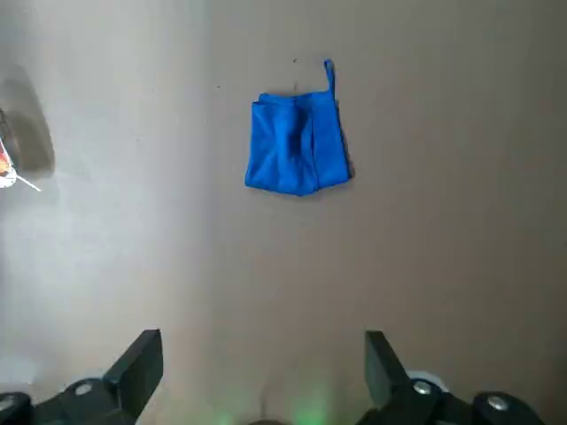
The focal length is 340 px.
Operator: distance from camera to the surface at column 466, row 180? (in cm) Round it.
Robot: approximately 56 cm
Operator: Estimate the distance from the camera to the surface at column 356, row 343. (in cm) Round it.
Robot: approximately 63 cm
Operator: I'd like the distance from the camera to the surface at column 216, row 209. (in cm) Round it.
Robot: approximately 57 cm
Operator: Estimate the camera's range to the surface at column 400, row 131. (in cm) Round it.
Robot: approximately 54 cm
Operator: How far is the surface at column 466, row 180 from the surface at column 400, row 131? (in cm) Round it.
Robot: approximately 14 cm
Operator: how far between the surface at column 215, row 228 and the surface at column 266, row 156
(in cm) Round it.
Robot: approximately 15 cm
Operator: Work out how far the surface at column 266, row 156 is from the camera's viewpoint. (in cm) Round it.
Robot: approximately 54 cm
